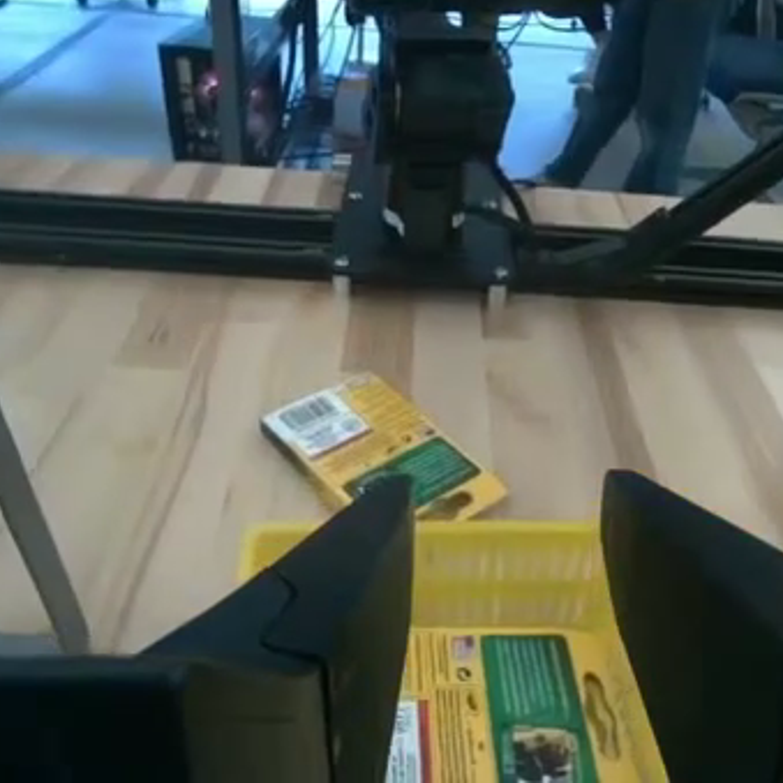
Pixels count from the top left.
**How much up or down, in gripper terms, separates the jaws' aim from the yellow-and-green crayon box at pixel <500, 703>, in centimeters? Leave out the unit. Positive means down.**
+14.4

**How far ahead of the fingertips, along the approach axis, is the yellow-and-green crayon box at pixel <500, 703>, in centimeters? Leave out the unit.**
11.1

